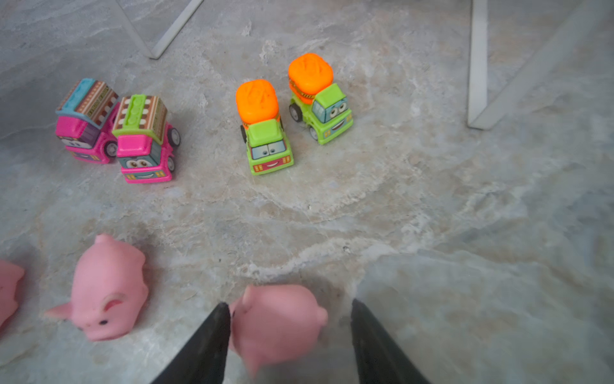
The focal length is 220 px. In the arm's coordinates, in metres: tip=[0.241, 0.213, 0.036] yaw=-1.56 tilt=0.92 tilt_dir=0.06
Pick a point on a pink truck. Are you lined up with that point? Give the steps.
Pink truck: at (86, 111)
Spot straight below the gripper: (292, 311)
Error right in the picture ≈ -0.136 m
Error up in the picture ≈ 0.115 m
Picture right, in the arm's axes = (cos(yaw), sin(yaw)) = (cos(-1.56), sin(-1.56)) = (0.011, -1.000)
Picture up, in the arm's axes = (-sin(yaw), cos(yaw)) = (1.000, 0.011)
Move = error right * picture right + error up * picture up = -0.136 * (0.011, -1.000) + 0.115 * (1.000, 0.011) = (0.114, 0.137) m
New position = tip + move = (0.241, 0.213) + (0.114, 0.137) = (0.355, 0.350) m
Length of the move = sqrt(0.114^2 + 0.137^2) = 0.178 m
Lined up (within 0.02 m)? 0.178 >= 0.02, so no
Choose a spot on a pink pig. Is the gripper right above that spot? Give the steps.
Pink pig: at (109, 288)
Spot straight below the gripper: (292, 311)
Error right in the picture ≈ -0.091 m
Error up in the picture ≈ 0.011 m
Picture right, in the arm's axes = (cos(yaw), sin(yaw)) = (cos(-1.56), sin(-1.56)) = (0.011, -1.000)
Picture up, in the arm's axes = (-sin(yaw), cos(yaw)) = (1.000, 0.011)
Move = error right * picture right + error up * picture up = -0.091 * (0.011, -1.000) + 0.011 * (1.000, 0.011) = (0.010, 0.091) m
New position = tip + move = (0.241, 0.213) + (0.010, 0.091) = (0.251, 0.304) m
Length of the move = sqrt(0.010^2 + 0.091^2) = 0.092 m
Lined up (within 0.02 m)? 0.092 >= 0.02, so no
